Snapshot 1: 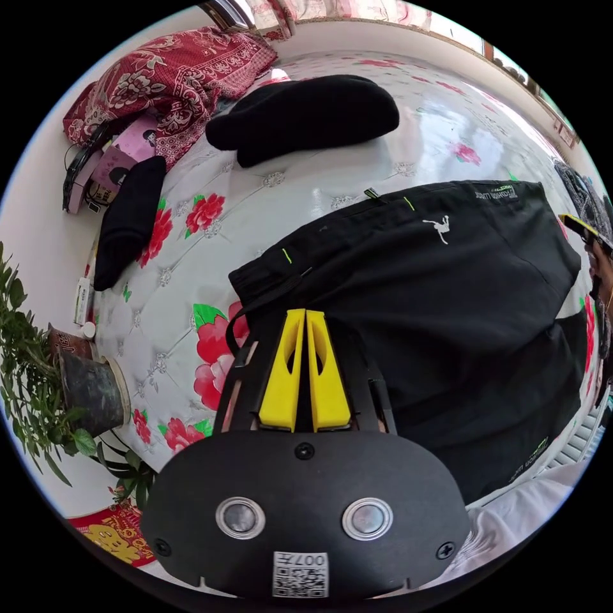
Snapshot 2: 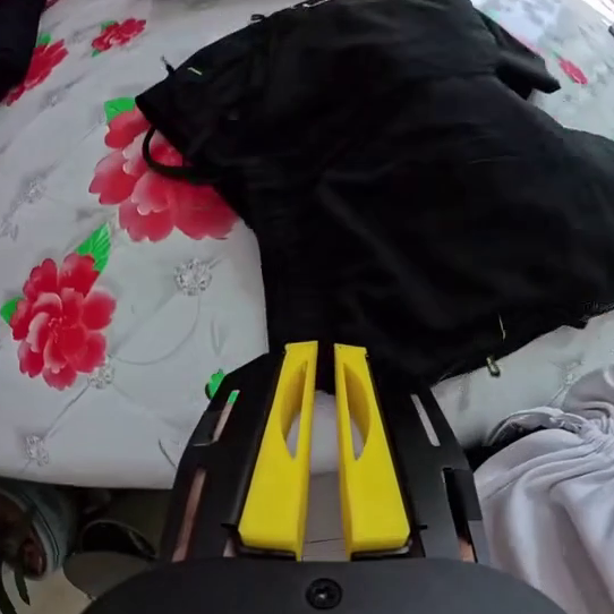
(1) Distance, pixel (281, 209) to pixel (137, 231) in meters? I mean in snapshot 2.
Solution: 0.126 meters
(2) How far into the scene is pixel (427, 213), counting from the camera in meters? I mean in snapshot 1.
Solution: 0.159 meters
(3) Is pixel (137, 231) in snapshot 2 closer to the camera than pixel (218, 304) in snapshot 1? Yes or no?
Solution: No
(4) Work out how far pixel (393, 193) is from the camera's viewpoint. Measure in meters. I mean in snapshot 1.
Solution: 0.169 meters
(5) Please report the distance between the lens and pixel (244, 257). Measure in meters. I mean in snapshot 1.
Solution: 0.196 meters
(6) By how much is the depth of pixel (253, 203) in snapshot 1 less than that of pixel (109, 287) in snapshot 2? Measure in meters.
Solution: 0.038 meters
